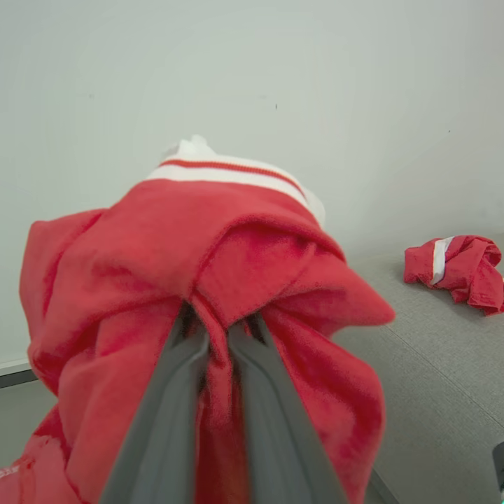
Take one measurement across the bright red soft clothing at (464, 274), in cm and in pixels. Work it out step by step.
Real size: about 11.3 cm
Edges: (454, 301), (480, 236)
Size in pixels = sqrt((480 - 454)^2 + (301 - 236)^2) = 70 px
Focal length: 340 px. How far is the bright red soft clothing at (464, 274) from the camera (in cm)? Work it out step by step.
Depth = focal length * real size / size in pixels = 340 * 11.3 / 70 = 54.9 cm
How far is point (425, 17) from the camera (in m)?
0.721
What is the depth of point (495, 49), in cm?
83.2
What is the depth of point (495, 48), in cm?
83.2
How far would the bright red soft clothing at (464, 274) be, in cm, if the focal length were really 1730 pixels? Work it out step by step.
Depth = focal length * real size / size in pixels = 1730 * 11.3 / 70 = 279.3 cm
